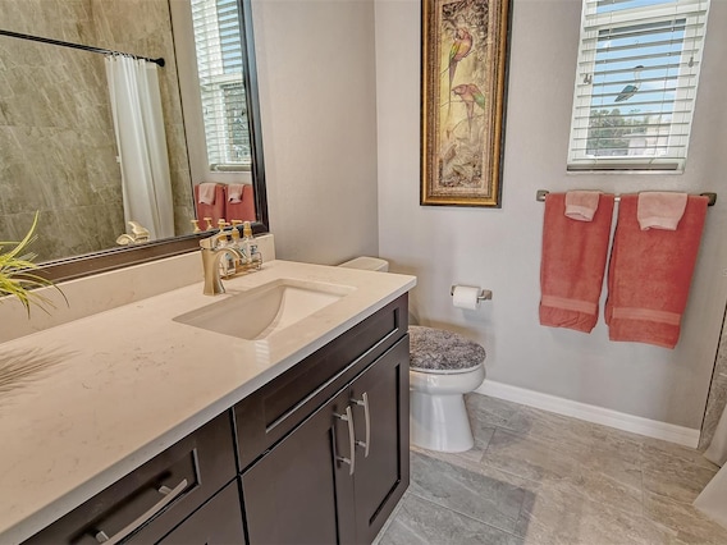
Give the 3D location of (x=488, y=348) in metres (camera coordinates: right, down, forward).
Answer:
(0.67, 0.41, 2.27)

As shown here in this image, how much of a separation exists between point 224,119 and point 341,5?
856 mm

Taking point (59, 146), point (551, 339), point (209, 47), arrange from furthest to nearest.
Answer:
point (551, 339) → point (209, 47) → point (59, 146)

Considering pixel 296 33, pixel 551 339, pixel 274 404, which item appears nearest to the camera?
pixel 274 404

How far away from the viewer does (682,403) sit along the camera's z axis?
6.15 ft

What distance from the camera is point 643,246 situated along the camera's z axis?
172 cm

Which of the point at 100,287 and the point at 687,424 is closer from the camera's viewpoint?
the point at 100,287

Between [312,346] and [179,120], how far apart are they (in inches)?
34.3

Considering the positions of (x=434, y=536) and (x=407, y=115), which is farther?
(x=407, y=115)

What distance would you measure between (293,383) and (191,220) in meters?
0.74

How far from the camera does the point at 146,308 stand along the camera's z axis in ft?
3.67

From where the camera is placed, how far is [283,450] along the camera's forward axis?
34.3 inches

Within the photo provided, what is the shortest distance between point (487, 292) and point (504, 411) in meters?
0.62

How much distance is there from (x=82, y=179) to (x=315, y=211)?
37.0 inches

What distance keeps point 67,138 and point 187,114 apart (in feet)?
1.25

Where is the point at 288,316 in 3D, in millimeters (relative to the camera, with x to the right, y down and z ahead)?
(-239, 141, 1349)

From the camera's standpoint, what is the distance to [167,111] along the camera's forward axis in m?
1.27

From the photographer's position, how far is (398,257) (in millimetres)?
2389

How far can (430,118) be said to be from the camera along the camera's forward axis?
2086mm

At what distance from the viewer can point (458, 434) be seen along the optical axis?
6.21 feet

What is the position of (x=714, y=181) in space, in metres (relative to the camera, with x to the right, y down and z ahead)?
(1.33, -0.35, 1.62)

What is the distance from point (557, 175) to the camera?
6.18 feet
